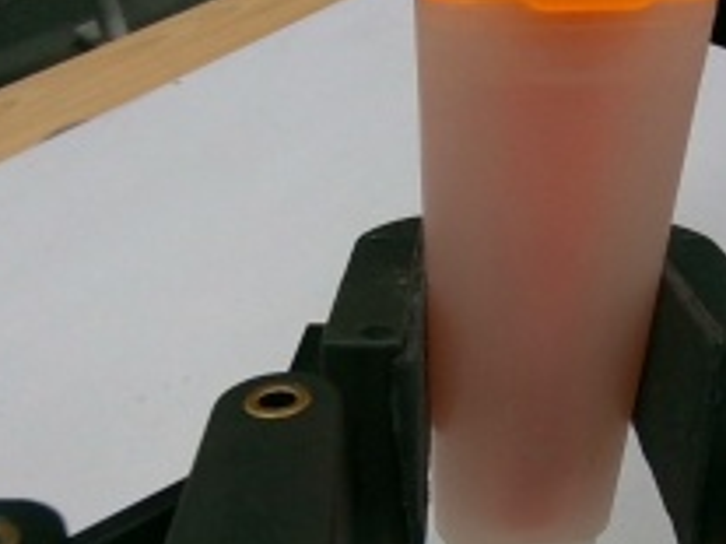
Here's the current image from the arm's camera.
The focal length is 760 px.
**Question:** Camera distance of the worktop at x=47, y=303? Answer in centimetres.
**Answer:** 28.9cm.

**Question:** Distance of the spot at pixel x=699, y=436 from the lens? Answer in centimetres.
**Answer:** 7.4cm.

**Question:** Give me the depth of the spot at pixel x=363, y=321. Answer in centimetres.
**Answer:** 8.1cm.

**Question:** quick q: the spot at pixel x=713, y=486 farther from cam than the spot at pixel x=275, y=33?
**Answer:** No.

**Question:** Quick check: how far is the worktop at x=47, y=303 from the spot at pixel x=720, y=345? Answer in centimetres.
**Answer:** 26.3cm.

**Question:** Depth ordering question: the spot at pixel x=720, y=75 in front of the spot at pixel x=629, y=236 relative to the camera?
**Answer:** No.

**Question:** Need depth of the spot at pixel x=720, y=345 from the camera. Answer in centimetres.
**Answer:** 7.1cm.

